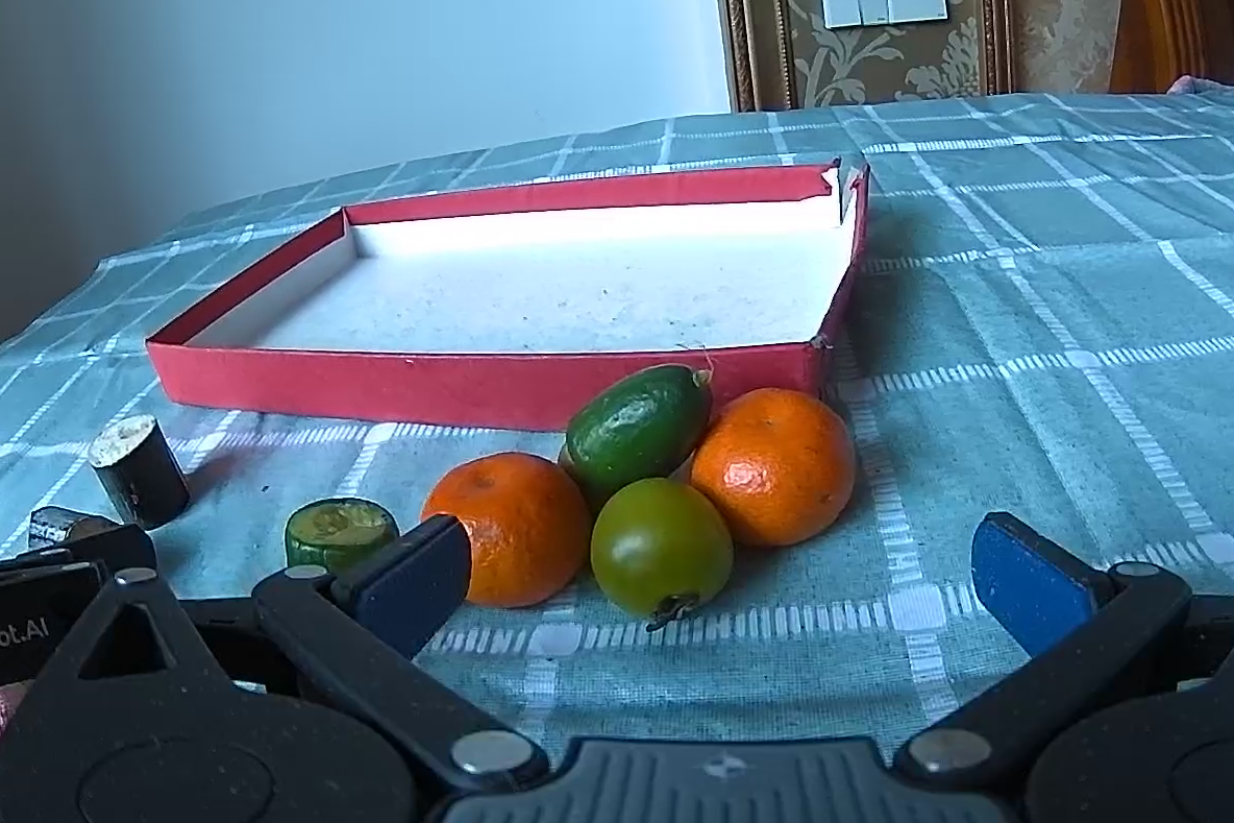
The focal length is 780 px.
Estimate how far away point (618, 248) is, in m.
0.418
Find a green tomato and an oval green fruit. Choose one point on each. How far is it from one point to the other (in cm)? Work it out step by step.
Green tomato: pixel (659, 545), depth ≈ 18.1 cm
Oval green fruit: pixel (636, 422), depth ≈ 20.2 cm
Gap across the image ≈ 2.8 cm
Depth gap = 20.2 - 18.1 = 2.1 cm
Total distance = √(gap across the image² + depth gap²) = √(2.8² + 2.1²) = 3.5 cm
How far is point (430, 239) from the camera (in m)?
0.455
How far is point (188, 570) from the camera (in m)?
0.215
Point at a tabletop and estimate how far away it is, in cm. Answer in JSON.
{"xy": [1150, 306], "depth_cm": 30.7}
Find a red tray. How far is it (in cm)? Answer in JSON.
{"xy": [482, 378], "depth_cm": 26.5}
